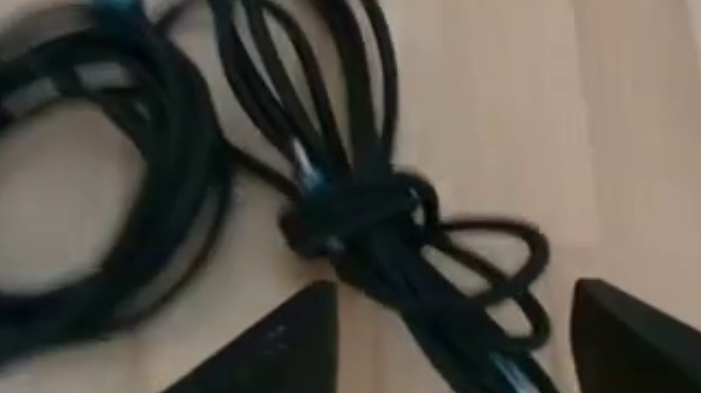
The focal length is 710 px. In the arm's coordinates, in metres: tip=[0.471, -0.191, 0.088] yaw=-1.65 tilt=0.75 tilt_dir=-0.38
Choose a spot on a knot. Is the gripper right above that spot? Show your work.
Knot: pixel (346, 210)
Spot straight below the gripper: (345, 377)
Gap right in the picture ≈ -0.008 m
Gap up in the picture ≈ 0.033 m
Picture right, in the arm's axes = (cos(yaw), sin(yaw)) = (cos(-1.65), sin(-1.65)) = (-0.079, -0.997)
Picture up, in the arm's axes = (-sin(yaw), cos(yaw)) = (0.997, -0.079)
Move = gap right × picture right + gap up × picture up = -0.008 × (-0.079, -0.997) + 0.033 × (0.997, -0.079) = (0.034, 0.005) m
Target = tip + move = (0.471, -0.191) + (0.034, 0.005) = (0.505, -0.186) m
Distance to move = √(0.034² + 0.005²) = 0.034 m
Lined up (within 0.02 m)? 0.034 ≥ 0.02, so no
